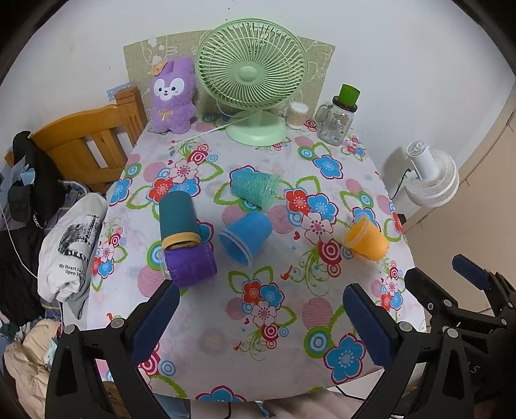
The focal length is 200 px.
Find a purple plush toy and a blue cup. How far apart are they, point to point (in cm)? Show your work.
Purple plush toy: at (173, 86), depth: about 38.7 cm
Blue cup: at (242, 239), depth: about 28.7 cm
Gap across the image: about 43.0 cm
Depth gap = 38.7 - 28.7 = 10.0 cm
Straight-line distance = sqrt(gap across the image^2 + depth gap^2) = sqrt(43.0^2 + 10.0^2) = 44.1 cm
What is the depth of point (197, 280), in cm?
27.7
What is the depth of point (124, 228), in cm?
33.9
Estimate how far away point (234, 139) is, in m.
0.492
